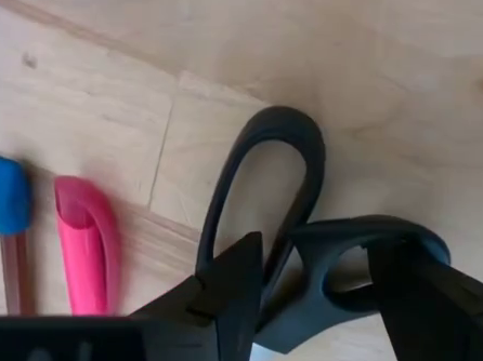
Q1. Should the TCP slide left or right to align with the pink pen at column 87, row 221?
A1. Left

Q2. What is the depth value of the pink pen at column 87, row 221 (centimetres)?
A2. 11.0 centimetres

